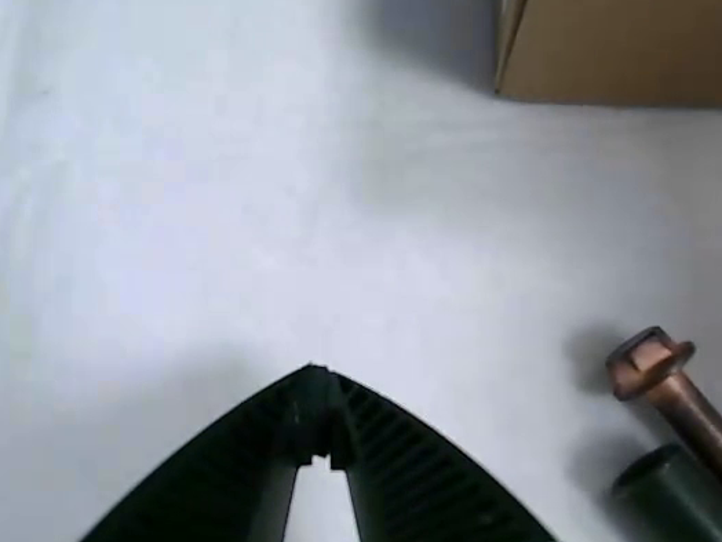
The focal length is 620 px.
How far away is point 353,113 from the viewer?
0.618 ft

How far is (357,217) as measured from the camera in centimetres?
17.5

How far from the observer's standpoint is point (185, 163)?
184 mm

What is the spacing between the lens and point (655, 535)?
0.137 metres

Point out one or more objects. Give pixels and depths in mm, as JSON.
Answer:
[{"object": "table", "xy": [130, 167], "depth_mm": 184}, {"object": "loose bolt", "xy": [693, 411], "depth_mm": 141}, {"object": "sleeve", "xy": [699, 541], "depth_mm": 130}]

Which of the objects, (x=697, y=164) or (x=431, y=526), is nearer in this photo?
(x=431, y=526)

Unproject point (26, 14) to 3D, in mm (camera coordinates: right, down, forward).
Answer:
(-110, -84, 208)

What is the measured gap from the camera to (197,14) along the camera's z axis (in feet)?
0.673

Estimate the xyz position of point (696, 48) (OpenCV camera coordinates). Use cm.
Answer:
(8.2, -5.4, 15.5)

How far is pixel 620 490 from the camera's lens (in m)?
0.141

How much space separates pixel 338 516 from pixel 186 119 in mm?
122

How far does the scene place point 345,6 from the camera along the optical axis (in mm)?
204

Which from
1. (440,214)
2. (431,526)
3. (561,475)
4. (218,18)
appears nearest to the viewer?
(431,526)

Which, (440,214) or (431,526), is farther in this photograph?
(440,214)

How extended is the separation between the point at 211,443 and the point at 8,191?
0.396 feet

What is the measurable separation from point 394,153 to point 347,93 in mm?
26

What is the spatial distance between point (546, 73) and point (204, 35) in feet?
0.351

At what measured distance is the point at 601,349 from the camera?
0.159m
